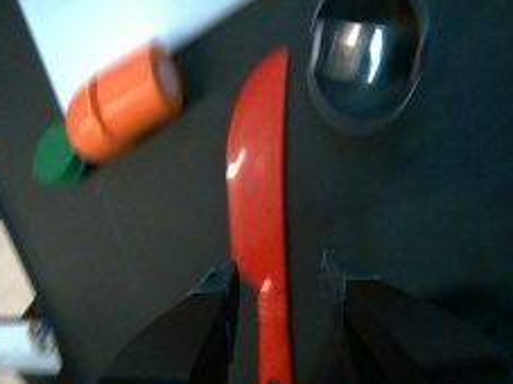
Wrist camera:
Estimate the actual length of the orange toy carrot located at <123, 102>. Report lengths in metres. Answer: 0.076 m
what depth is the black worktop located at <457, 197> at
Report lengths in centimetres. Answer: 20.3 cm
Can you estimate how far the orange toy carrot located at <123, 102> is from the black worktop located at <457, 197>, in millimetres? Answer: 198 mm
